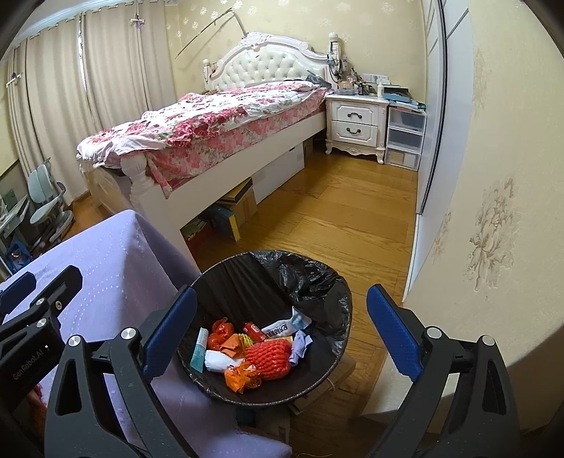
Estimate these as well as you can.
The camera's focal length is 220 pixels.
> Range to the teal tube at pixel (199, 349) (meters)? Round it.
0.30
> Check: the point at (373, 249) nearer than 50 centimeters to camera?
no
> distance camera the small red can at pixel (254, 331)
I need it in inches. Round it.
14
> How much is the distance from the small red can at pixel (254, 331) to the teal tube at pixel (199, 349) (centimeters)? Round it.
11
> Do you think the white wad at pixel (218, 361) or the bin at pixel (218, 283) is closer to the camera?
white wad
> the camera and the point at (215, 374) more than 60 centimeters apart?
no
